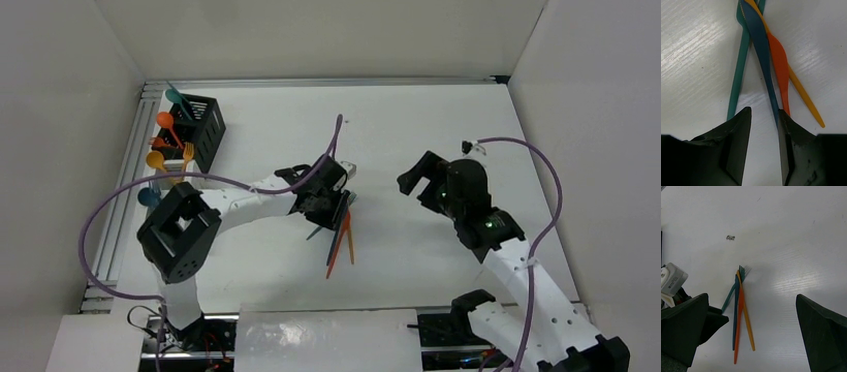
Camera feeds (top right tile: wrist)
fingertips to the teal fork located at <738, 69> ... 4.7 centimeters
